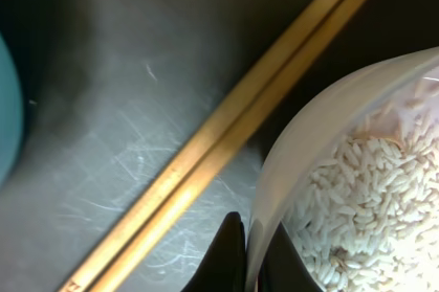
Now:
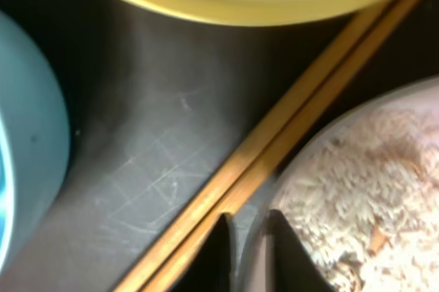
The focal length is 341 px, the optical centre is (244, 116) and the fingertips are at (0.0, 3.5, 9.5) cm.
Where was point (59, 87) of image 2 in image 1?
[8, 52]
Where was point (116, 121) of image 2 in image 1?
[75, 91]
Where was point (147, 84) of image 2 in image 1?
[107, 50]
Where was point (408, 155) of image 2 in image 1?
[390, 129]
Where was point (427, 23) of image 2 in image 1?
out of view
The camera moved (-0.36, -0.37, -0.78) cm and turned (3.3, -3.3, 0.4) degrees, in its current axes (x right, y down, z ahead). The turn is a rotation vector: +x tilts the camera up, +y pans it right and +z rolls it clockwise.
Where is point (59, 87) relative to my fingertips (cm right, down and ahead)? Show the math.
Match in image 1: (8, 52)
Lens distortion: small
With the camera's turn undone = (8, 52) rotated by (-3.3, 3.3, -0.4) degrees = (37, 76)
Parallax in x = 37 − 59 = -22 px
Pixels from centre = 37 − 244 = -207 px
Depth = (focal length × move right − pixels from centre × move ahead) / parallax = (341 × (-0.36) − (-207) × (-0.78)) / (-22) = (-122.76 − 161.46) / (-22) = -284.22 / (-22) = 12.9 cm
Right of the camera = (x − centre x) × depth / focal length = (59 − 244) × 12.9 / 341 = -7.0 cm
Down from the camera = (y − centre y) × depth / focal length = (87 − 116) × 12.9 / 341 = -1.1 cm
Offset = (right, down, depth) − fingertips = (-7.0, -1.1, 12.9) − (0.0, 3.5, 9.5) = (-7.0, -4.6, 3.4) cm
Between the fingers? no
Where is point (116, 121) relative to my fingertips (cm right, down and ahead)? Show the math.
Match in image 1: (75, 91)
Lens distortion: small
With the camera's turn undone = (75, 91) rotated by (-3.3, 3.3, -0.4) degrees = (99, 112)
Parallax in x = 99 − 116 = -17 px
Pixels from centre = 99 − 244 = -145 px
Depth = (focal length × move right − pixels from centre × move ahead) / parallax = (341 × (-0.36) − (-145) × (-0.78)) / (-17) = (-122.76 − 113.1) / (-17) = -235.86 / (-17) = 13.9 cm
Right of the camera = (x − centre x) × depth / focal length = (116 − 244) × 13.9 / 341 = -5.2 cm
Down from the camera = (y − centre y) × depth / focal length = (121 − 116) × 13.9 / 341 = 0.2 cm
Offset = (right, down, depth) − fingertips = (-5.2, 0.2, 13.9) − (0.0, 3.5, 9.5) = (-5.2, -3.3, 4.4) cm
Between the fingers? no
